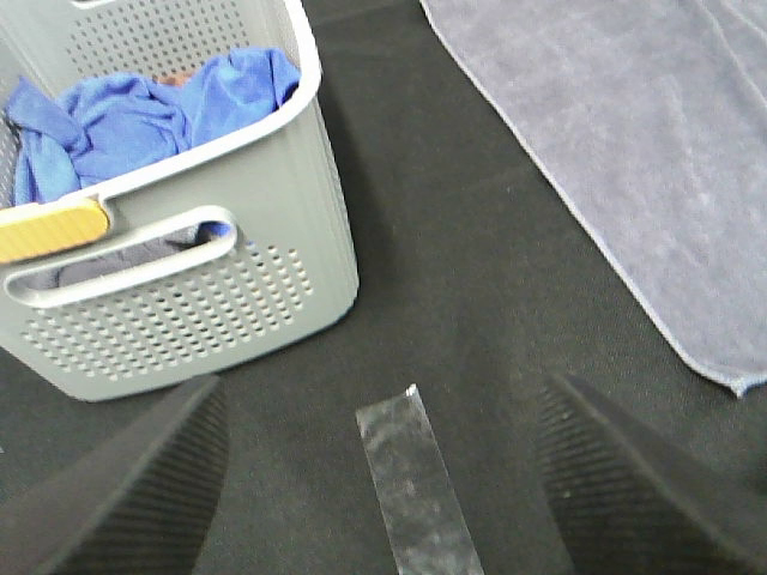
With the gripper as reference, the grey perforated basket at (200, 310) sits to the left.
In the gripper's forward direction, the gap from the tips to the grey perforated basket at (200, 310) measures 9.1 inches.
